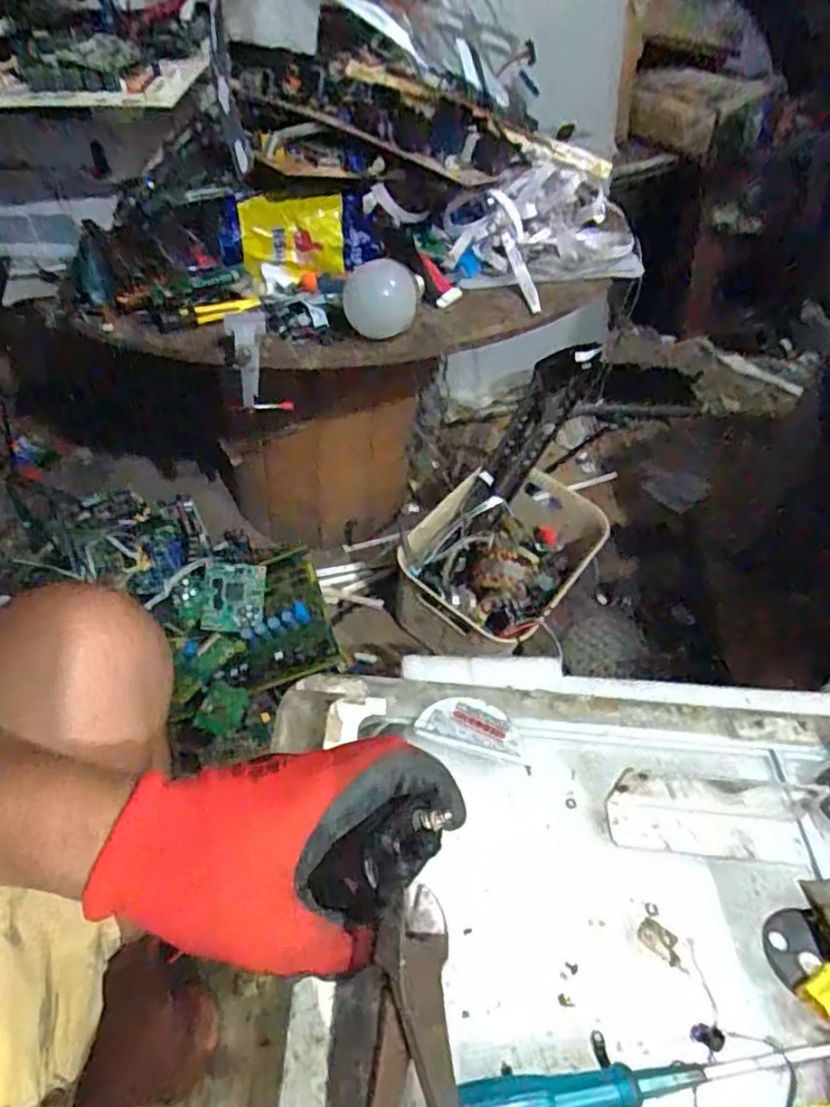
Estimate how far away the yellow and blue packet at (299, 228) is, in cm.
65.7
